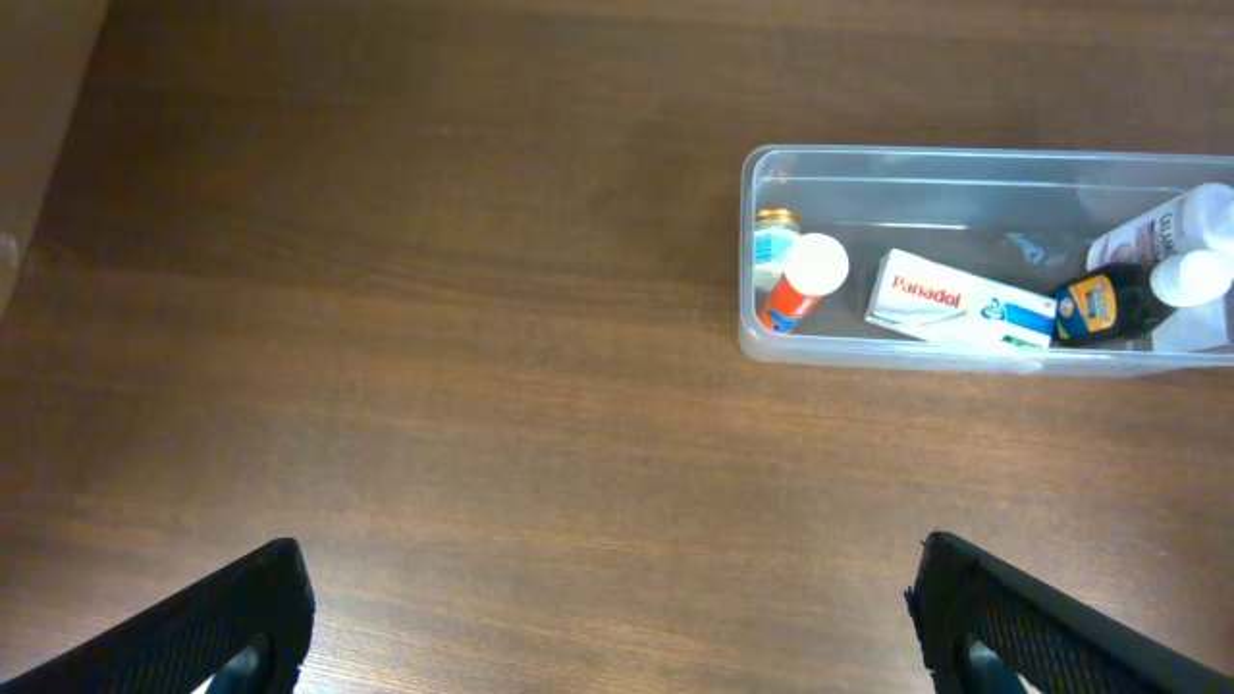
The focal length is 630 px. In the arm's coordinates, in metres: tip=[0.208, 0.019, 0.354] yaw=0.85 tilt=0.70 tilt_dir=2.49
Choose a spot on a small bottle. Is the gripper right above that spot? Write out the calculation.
Small bottle: at (816, 263)
Spot straight below the gripper: (644, 518)
Gap right in the picture: about 0.095 m
Gap up in the picture: about 0.138 m
Picture right, in the arm's axes = (cos(yaw), sin(yaw)) = (cos(0.85), sin(0.85)) = (0.660, 0.751)
Picture up, in the arm's axes = (-sin(yaw), cos(yaw)) = (-0.751, 0.660)
Move = gap right * picture right + gap up * picture up = 0.095 * (0.660, 0.751) + 0.138 * (-0.751, 0.660) = (-0.041, 0.162) m
Goal = tip + move = (0.208, 0.019) + (-0.041, 0.162) = (0.167, 0.181) m
Distance to move = sqrt((-0.041)^2 + 0.162^2) = 0.167 m
Lined up (within 0.02 m)? 0.167 >= 0.02, so no
